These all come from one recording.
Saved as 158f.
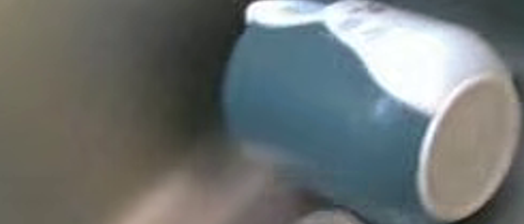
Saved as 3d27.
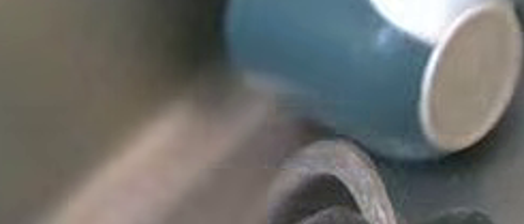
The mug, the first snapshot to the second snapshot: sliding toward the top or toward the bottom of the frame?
toward the top
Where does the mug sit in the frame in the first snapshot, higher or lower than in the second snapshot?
lower
